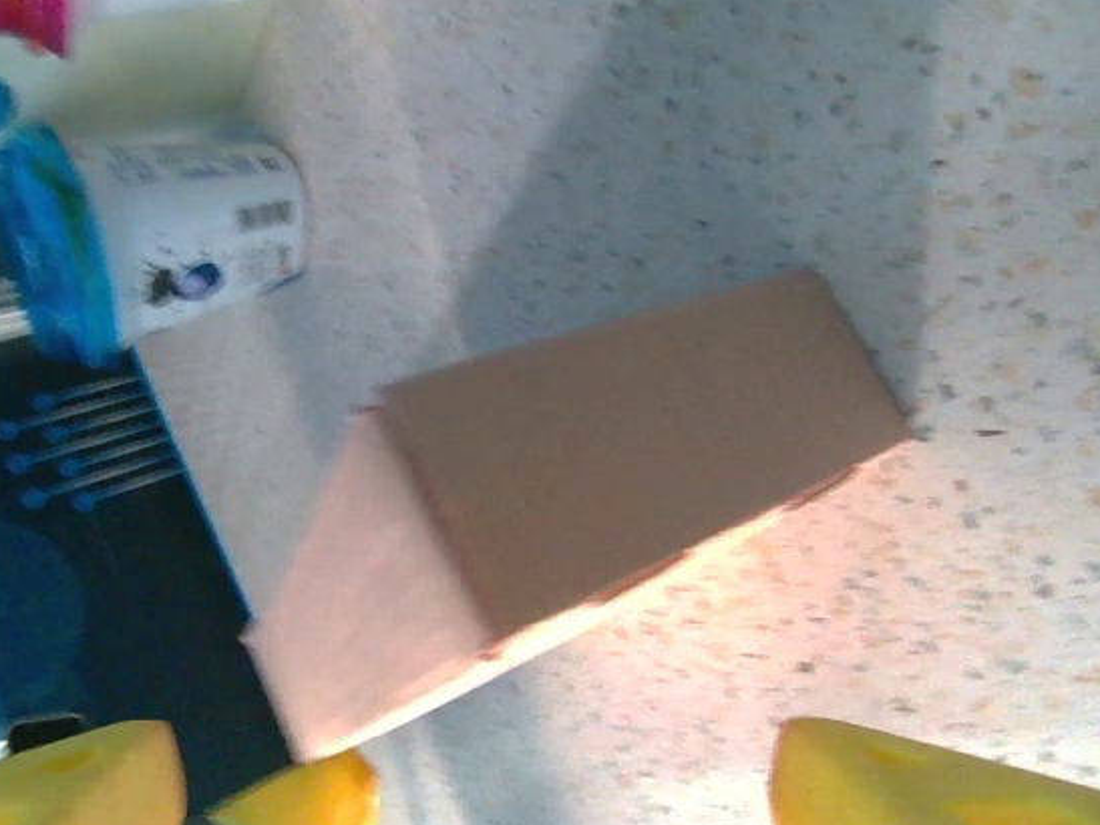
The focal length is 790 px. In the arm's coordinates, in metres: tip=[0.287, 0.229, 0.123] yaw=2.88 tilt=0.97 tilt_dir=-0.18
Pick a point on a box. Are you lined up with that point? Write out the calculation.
Box: pixel (521, 483)
Spot straight below the gripper: (966, 478)
Error right in the picture ≈ -0.025 m
Error up in the picture ≈ 0.017 m
Picture right, in the arm's axes = (cos(yaw), sin(yaw)) = (cos(2.88), sin(2.88)) = (-0.966, 0.259)
Picture up, in the arm's axes = (-sin(yaw), cos(yaw)) = (-0.259, -0.966)
Move = error right × picture right + error up × picture up = -0.025 × (-0.966, 0.259) + 0.017 × (-0.259, -0.966) = (0.020, -0.023) m
Target = tip + move = (0.287, 0.229) + (0.020, -0.023) = (0.307, 0.206) m
Distance to move = √(0.020² + (-0.023)²) = 0.030 m
Lined up (within 0.02 m)? 0.030 ≥ 0.02, so no
